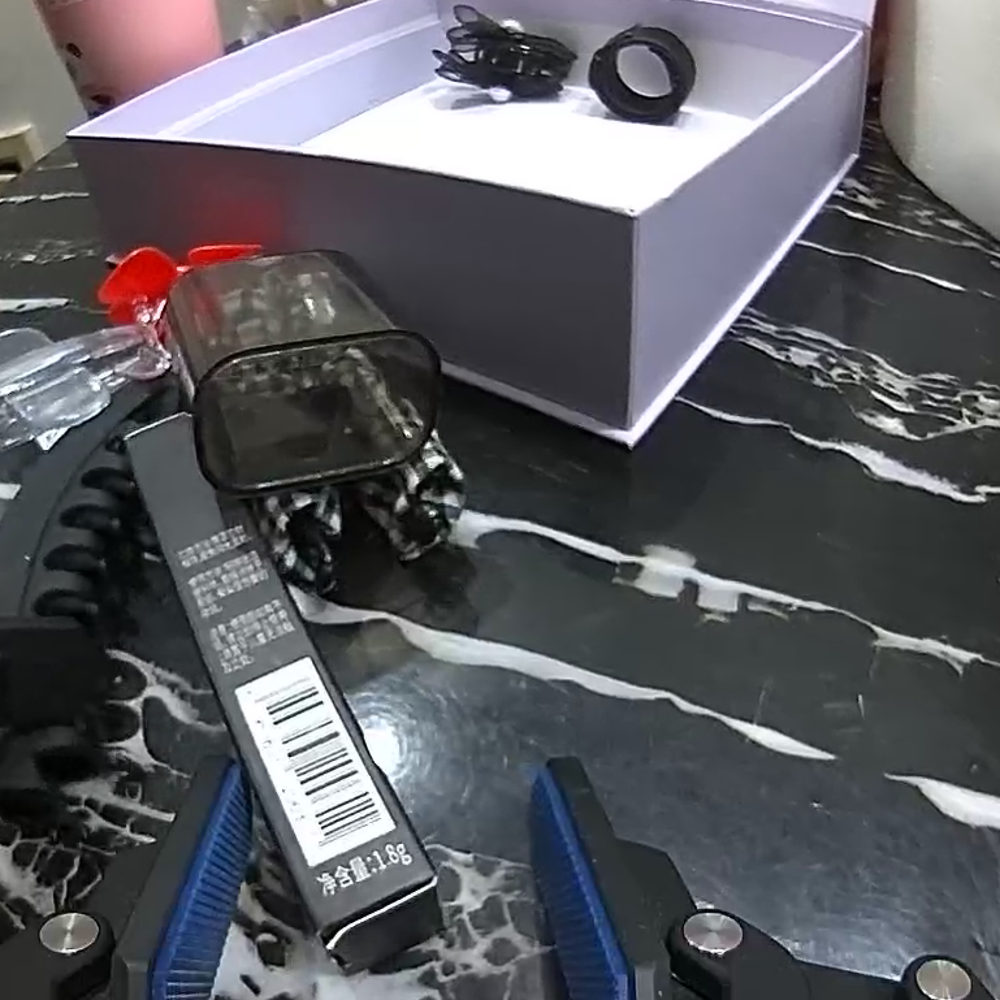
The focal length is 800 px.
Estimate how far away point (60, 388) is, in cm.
20.5
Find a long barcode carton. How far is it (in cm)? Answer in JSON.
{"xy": [330, 808], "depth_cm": 10.7}
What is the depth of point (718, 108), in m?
0.291
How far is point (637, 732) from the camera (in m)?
0.134
